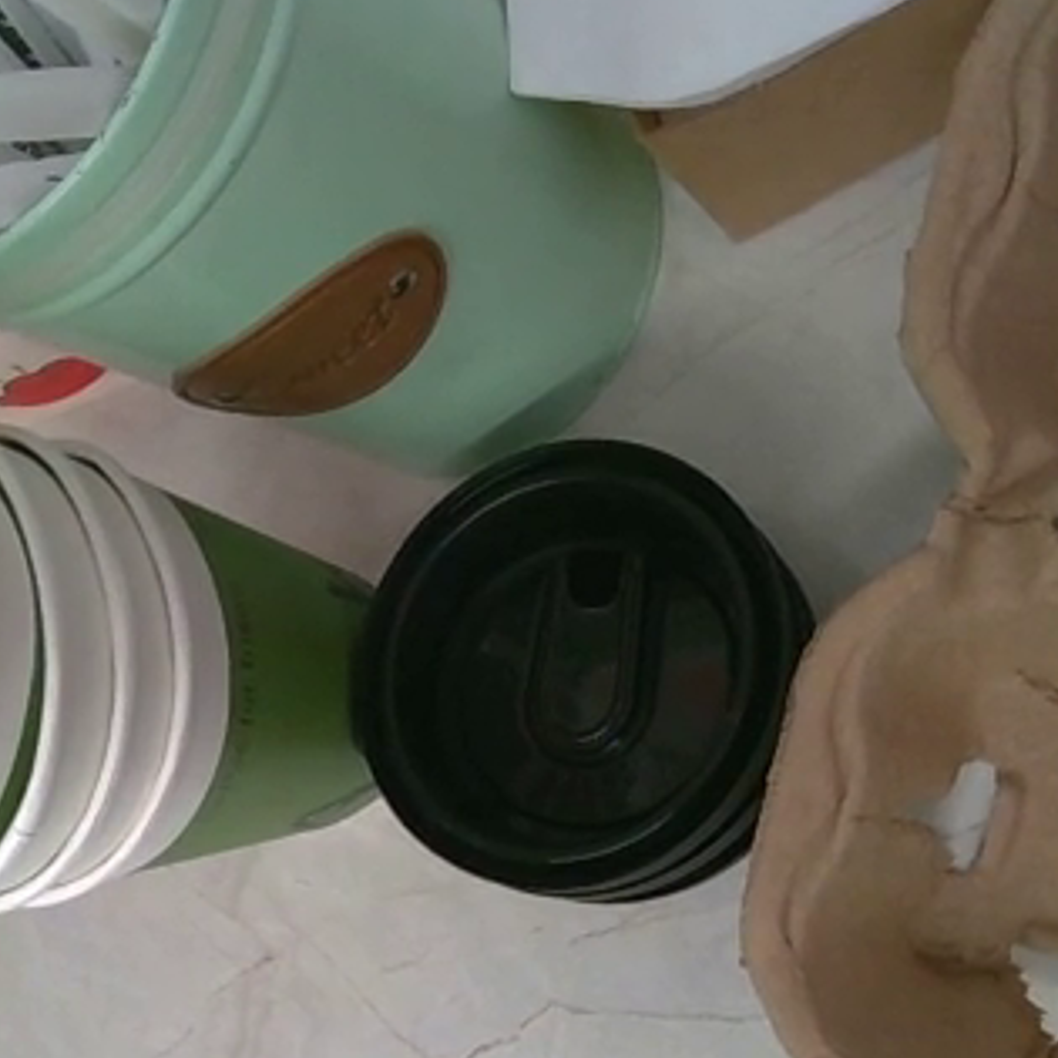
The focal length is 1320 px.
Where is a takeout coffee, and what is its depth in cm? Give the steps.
Pixel: (576, 663)
Edge pixels: (510, 884), (640, 446)
Apparent size = sqrt((640 - 510)^2 + (884 - 446)^2) = 457 px
Real size ≈ 9.2 cm
Distance from the camera = focal length * real size / apparent size = 1320 * 9.2 / 457 = 26.6 cm
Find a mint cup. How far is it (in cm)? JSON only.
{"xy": [340, 156], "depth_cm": 20.9}
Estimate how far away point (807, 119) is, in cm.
25.1
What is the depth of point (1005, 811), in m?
0.255
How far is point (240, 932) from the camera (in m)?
0.359
